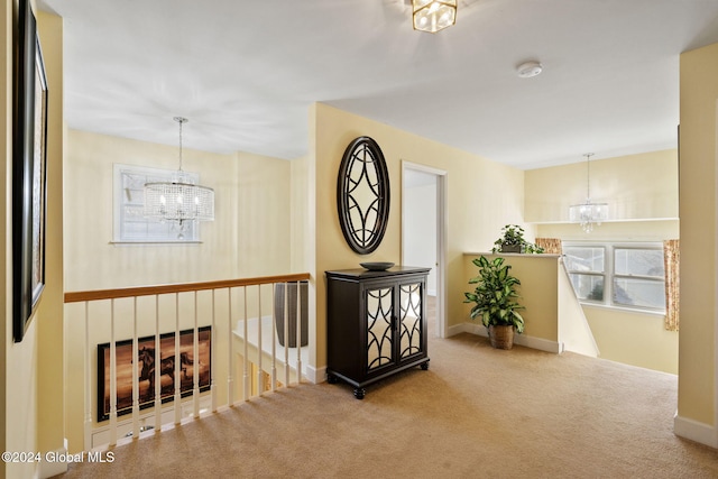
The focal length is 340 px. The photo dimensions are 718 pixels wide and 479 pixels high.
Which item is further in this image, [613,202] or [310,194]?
[613,202]

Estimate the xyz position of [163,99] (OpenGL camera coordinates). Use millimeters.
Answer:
(-1628, 1166, -2803)

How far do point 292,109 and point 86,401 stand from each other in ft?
8.39

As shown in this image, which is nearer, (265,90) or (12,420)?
(12,420)

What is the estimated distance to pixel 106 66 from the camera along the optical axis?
7.44ft

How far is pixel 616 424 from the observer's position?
2211 millimetres

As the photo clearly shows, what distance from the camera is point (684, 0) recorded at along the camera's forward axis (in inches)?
65.7

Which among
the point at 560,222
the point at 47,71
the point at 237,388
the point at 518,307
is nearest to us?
the point at 47,71

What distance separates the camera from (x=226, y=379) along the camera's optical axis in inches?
177

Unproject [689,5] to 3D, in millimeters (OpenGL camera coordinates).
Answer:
(1664, 1181, -1697)

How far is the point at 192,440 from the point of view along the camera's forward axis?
6.72 feet

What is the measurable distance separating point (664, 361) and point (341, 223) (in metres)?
5.16

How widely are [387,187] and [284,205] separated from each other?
2056 millimetres

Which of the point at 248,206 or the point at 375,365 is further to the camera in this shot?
the point at 248,206

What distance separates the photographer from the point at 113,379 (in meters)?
2.07

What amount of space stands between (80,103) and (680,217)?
4.58 metres

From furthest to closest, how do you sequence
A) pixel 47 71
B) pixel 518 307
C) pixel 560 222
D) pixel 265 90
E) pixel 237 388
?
pixel 560 222
pixel 237 388
pixel 518 307
pixel 265 90
pixel 47 71

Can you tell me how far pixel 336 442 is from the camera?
2.03 metres

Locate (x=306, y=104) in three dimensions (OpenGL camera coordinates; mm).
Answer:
(-451, 1163, -2912)

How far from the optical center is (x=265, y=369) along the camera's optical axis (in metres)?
3.93

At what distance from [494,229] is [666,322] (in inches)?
107

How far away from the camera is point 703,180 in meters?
2.02

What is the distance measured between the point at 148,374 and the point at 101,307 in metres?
0.95
